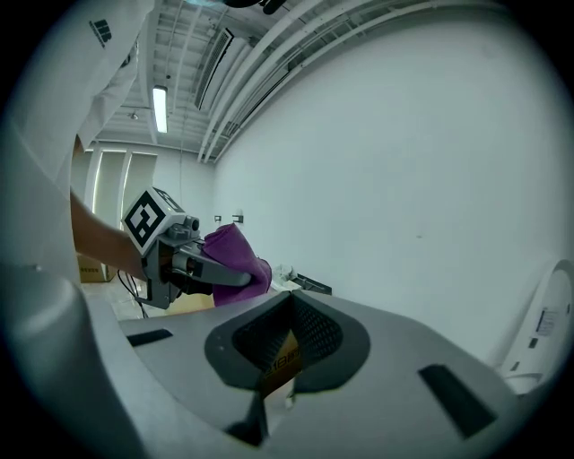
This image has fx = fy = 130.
The estimated depth of the spot at pixel 351,282 from the camera is 2.2 ft.
The estimated depth of the spot at pixel 186,203 from the camera is 9.7 ft.
The estimated depth of the spot at pixel 221,144 from the camera is 9.4 ft.
The estimated depth of the spot at pixel 220,231 from the camera is 0.5 ft.
The estimated depth of the spot at pixel 190,147 from the camera is 9.4 ft.
The estimated depth of the spot at pixel 342,225 from the camera is 2.4 ft.
